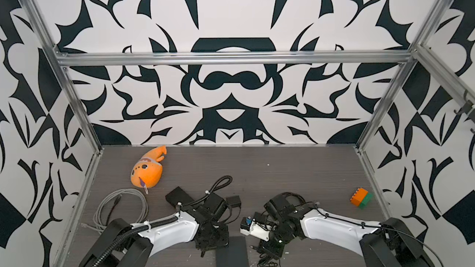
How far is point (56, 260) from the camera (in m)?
0.96
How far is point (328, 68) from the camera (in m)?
1.01
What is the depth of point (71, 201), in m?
1.09
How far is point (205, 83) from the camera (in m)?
1.07
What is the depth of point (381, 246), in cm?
48.5
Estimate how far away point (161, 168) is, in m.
1.07
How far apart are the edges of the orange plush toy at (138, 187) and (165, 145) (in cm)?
24.9
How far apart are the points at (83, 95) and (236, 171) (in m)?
0.69
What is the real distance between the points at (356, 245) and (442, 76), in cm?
62.9
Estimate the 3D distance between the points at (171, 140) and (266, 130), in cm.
43.0
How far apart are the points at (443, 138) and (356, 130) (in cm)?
41.2
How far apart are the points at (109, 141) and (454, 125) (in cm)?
126.5
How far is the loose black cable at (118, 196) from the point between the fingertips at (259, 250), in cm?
55.3
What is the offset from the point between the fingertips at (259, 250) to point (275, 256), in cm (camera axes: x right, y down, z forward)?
3.1, -1.2, -10.4
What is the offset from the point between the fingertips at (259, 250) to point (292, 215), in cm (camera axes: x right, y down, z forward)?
4.7, -14.8, -22.3
